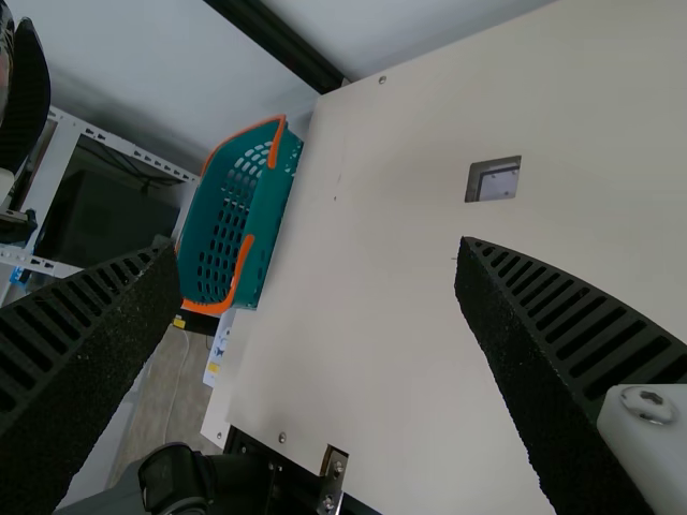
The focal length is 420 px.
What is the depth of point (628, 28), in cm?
41.8
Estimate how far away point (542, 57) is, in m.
0.48
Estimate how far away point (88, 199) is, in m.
1.18
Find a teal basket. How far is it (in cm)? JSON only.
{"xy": [230, 231], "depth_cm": 93.7}
